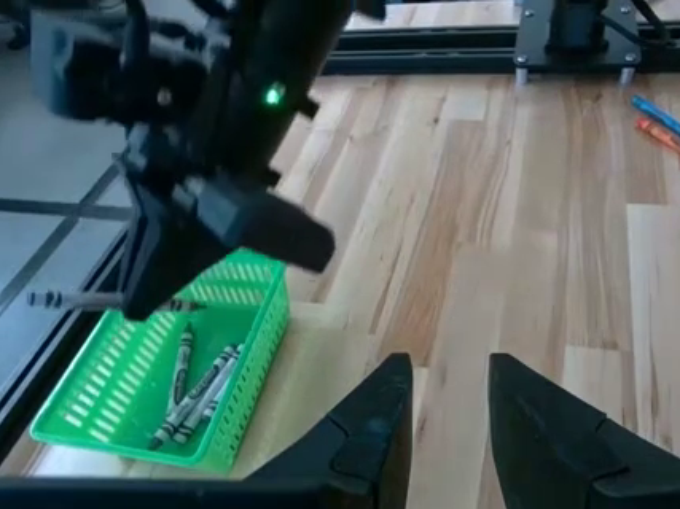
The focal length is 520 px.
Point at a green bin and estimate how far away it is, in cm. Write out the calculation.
Location: (102, 412)
Endpoints: (95, 327), (260, 390)
Span in the image = √((260 - 95)² + (390 - 327)²) = 177 px
True span ≈ 11.6 cm
Depth = focal length × true span / span in the image = 520 × 11.6 / 177 = 34.1 cm
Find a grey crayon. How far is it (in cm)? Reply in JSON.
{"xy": [190, 400], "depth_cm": 34.5}
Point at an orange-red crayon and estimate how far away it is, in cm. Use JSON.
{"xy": [647, 126], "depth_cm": 47.5}
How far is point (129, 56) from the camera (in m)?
0.20
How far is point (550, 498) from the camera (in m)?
0.07
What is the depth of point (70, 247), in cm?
182.6
